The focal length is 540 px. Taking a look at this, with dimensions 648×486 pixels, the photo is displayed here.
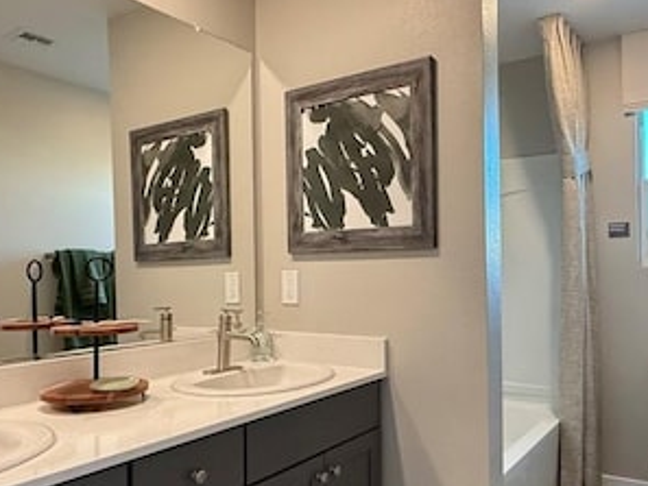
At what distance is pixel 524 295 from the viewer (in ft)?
10.4

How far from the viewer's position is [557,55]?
104 inches

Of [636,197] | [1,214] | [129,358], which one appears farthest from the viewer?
[636,197]

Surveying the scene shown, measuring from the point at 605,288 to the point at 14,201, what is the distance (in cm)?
273

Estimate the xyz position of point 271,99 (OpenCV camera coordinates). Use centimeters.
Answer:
(-19, -54, 212)

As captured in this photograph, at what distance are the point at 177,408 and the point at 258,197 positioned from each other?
953 mm

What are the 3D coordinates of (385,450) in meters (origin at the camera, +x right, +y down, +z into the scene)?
(0.21, 0.70, 1.79)

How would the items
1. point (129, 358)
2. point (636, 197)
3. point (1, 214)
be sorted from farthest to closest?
point (636, 197)
point (129, 358)
point (1, 214)

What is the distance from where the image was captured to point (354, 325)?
1875 millimetres

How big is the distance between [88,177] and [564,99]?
7.10ft

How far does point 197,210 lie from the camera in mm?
2092

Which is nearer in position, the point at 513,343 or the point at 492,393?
the point at 492,393

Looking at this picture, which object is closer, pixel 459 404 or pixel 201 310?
pixel 459 404

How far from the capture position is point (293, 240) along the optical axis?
6.65 feet

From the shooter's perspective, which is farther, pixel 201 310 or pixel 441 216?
pixel 201 310

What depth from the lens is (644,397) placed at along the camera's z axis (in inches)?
105

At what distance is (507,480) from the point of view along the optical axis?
6.79ft

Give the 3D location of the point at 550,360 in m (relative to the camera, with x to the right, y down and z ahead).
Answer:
(1.33, 0.69, 3.03)

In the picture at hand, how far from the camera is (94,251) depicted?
1.76 meters

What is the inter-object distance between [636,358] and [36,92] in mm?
2886

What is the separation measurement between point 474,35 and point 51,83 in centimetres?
125

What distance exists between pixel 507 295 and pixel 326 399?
6.52 feet

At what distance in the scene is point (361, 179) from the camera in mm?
1861
